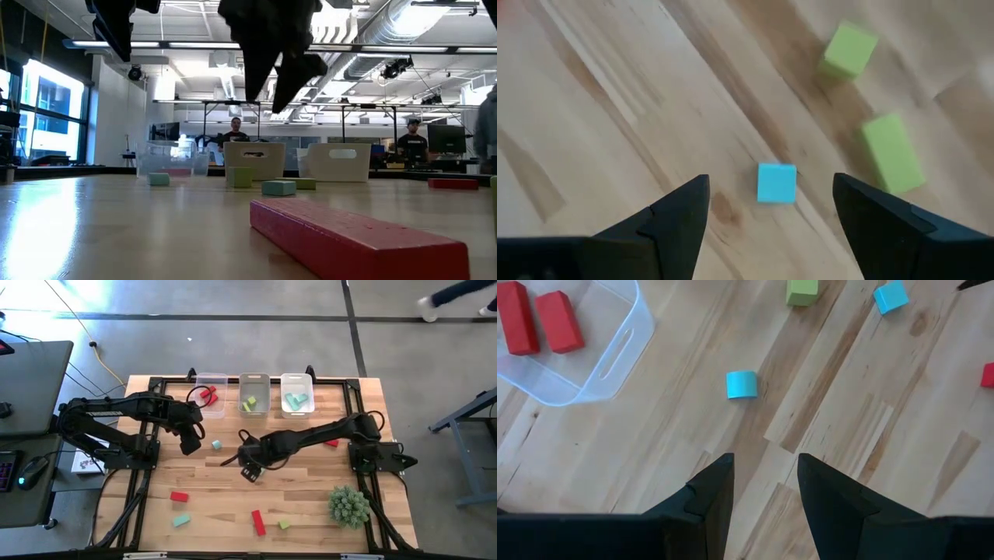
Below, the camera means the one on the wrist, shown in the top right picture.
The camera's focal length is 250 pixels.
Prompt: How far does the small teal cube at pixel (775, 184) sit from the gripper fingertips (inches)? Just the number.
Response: 3.8

